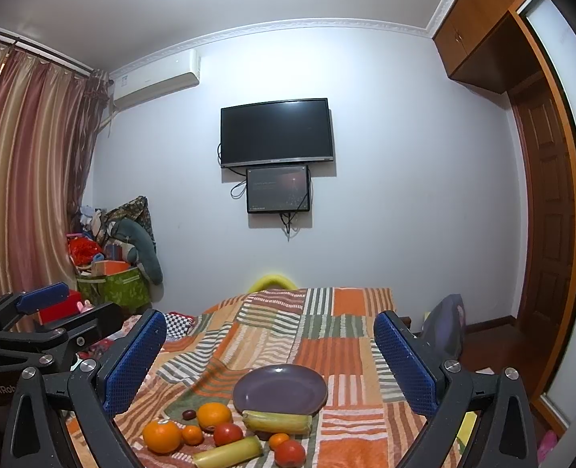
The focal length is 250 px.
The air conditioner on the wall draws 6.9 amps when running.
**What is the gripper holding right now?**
Nothing

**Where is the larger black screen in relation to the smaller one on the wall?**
The larger screen is directly above the smaller one.

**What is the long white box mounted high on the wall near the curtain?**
An air conditioner

**Compare pixel x=263, y=85 with the purple plate near x=280, y=390: which one is closer to the camera?**
purple plate near x=280, y=390

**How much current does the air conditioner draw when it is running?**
The air conditioner draws 6.9 amps when running.

